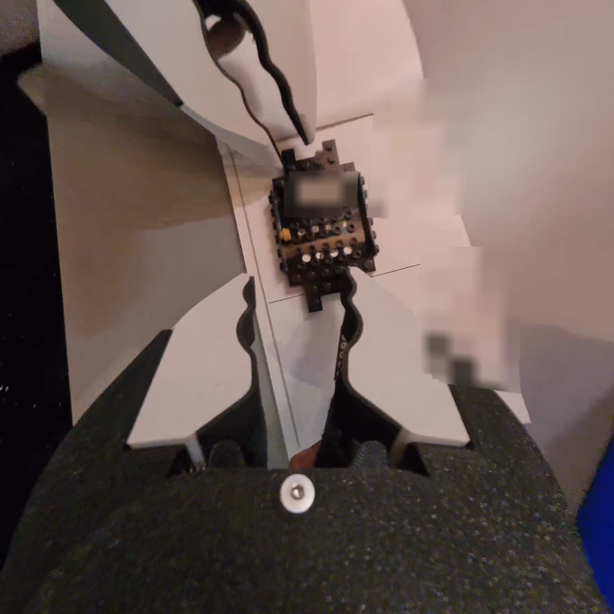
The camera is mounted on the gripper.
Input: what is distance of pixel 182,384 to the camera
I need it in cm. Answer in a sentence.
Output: The camera sees pixel 182,384 at a depth of 7.4 cm.
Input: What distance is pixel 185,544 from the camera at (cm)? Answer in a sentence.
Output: The camera is separated from pixel 185,544 by 4.5 cm.
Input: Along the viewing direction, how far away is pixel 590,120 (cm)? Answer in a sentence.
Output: Pixel 590,120 appears at a camera distance of 16.1 cm.
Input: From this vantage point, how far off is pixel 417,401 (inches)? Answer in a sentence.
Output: From the lens, pixel 417,401 is about 2.8 in away.
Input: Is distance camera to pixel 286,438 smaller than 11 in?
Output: yes
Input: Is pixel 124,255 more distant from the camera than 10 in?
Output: no
